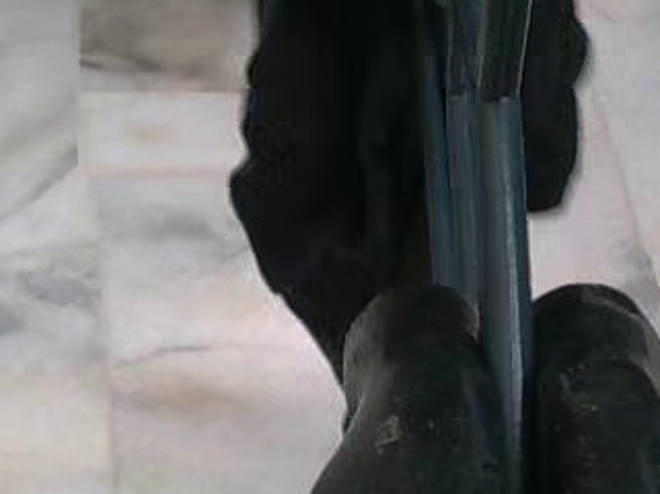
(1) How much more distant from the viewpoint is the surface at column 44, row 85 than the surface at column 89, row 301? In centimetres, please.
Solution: 15.1 cm.
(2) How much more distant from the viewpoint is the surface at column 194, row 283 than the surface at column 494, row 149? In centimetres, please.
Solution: 85.8 cm.
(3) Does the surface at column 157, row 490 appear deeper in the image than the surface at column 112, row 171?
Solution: No.
